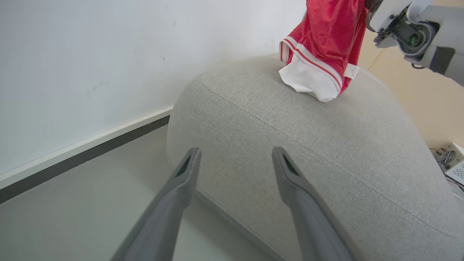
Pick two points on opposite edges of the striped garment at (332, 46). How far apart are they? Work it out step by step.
Physical span ≈ 12.5 cm
Edge pixels: (287, 35), (359, 53)
Span in the image = √((359 − 287)² + (53 − 35)²) = 74 px
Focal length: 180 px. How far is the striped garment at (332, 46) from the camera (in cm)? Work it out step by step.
Distance from the camera = focal length × physical span ÷ span in the image = 180 × 12.5 ÷ 74 = 30.4 cm
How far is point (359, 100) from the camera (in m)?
0.391
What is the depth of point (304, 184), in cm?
7.5
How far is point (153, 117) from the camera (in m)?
0.617
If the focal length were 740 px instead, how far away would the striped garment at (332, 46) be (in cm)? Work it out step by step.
Distance from the camera = focal length × physical span ÷ span in the image = 740 × 12.5 ÷ 74 = 125.0 cm
